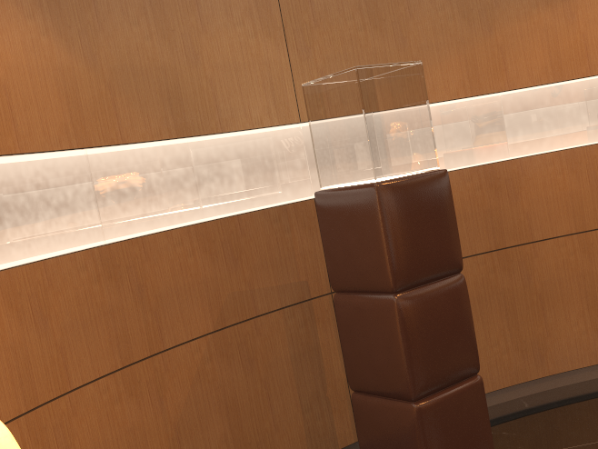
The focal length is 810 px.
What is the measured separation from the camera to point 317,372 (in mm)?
4233

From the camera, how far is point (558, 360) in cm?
487

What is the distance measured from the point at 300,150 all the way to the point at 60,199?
1.43m

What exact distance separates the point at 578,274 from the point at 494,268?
21.8 inches

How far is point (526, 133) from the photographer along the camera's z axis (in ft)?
15.7

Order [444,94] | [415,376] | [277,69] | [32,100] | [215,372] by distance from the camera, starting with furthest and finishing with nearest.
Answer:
1. [444,94]
2. [277,69]
3. [215,372]
4. [415,376]
5. [32,100]

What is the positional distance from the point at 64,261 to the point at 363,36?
7.08ft

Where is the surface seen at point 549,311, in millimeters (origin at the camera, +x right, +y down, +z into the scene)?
(1527, 529, 4843)

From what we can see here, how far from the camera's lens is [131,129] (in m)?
3.56

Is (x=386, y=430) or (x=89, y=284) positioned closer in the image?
(x=89, y=284)

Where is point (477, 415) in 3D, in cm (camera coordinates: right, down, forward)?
(83, 89, 368)

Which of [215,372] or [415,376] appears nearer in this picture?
[415,376]

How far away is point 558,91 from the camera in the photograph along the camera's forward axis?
479 centimetres

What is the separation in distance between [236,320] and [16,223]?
126cm

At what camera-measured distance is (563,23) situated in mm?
4765

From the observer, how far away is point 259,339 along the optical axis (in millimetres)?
4006

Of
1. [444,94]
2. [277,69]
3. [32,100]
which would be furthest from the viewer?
[444,94]

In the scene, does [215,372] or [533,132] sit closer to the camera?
[215,372]

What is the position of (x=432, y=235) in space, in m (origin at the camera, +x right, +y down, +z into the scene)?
(0.59, 0.05, 3.57)

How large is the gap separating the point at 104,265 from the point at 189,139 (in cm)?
79

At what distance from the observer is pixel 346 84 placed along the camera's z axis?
3493 millimetres

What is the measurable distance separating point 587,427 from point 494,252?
1.13m

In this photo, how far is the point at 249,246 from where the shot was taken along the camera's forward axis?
4.01 m
